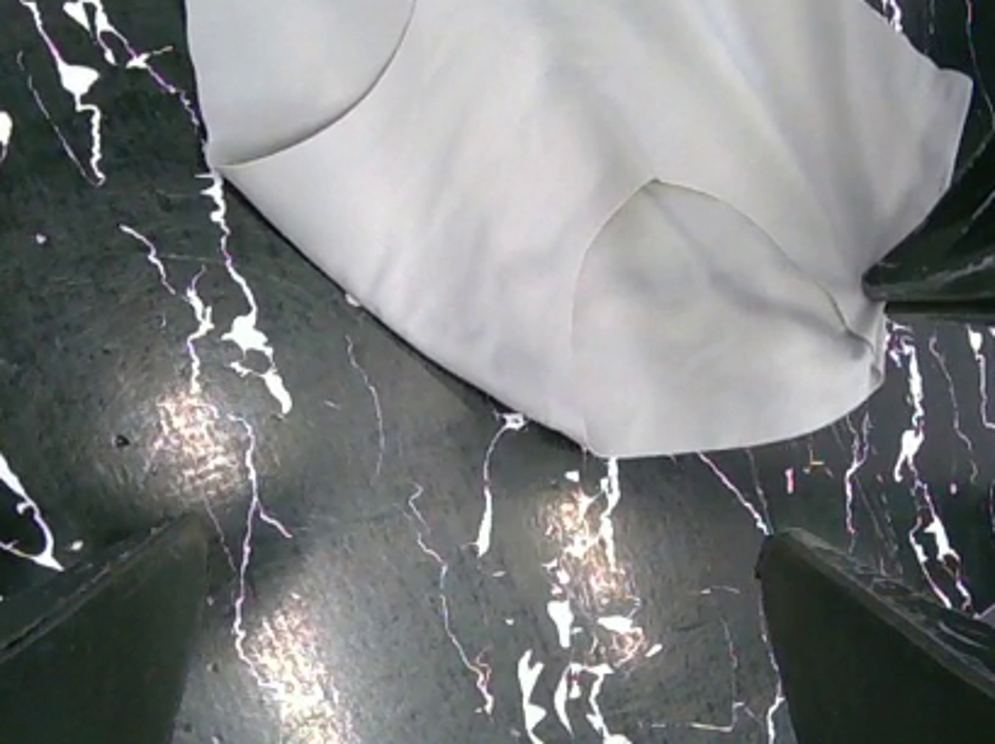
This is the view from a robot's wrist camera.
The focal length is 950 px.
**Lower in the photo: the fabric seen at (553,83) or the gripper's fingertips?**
the gripper's fingertips

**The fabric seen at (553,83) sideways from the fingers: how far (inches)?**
0.7 inches right

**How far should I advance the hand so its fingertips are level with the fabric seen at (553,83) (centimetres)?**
17.6 centimetres

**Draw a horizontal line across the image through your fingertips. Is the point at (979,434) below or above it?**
above

